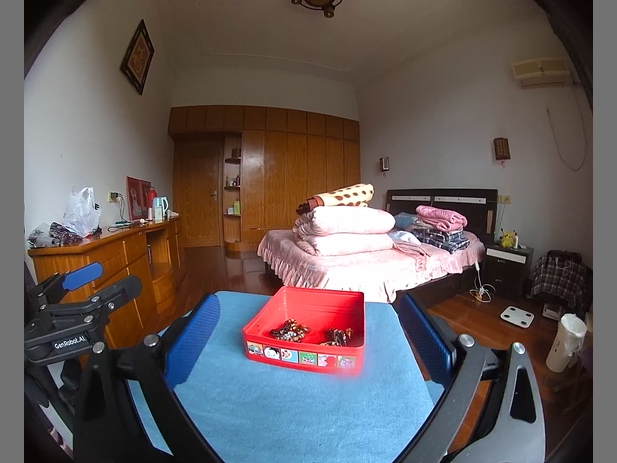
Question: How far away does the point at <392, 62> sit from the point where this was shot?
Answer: about 2.68 m

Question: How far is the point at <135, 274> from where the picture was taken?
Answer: about 0.98 m

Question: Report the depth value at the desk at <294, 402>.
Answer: about 0.27 m

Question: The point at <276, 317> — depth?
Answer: about 0.54 m

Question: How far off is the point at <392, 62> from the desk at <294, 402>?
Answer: about 4.24 m

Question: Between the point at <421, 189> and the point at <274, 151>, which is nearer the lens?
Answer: the point at <421, 189>

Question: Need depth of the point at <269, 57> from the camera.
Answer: about 2.80 m

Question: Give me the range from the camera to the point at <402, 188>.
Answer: about 3.11 m

